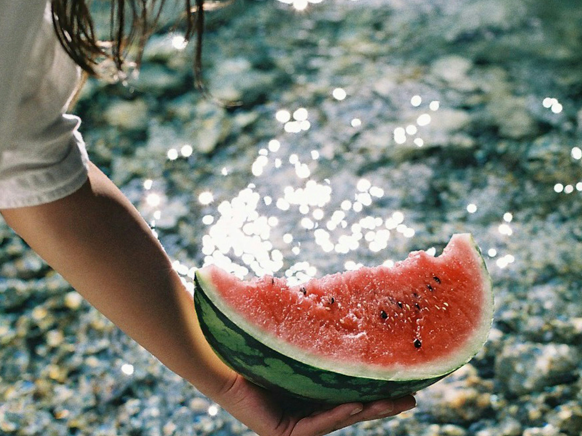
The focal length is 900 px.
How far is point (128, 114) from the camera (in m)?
3.178
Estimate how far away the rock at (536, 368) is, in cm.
247.9
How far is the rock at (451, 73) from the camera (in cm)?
335.0
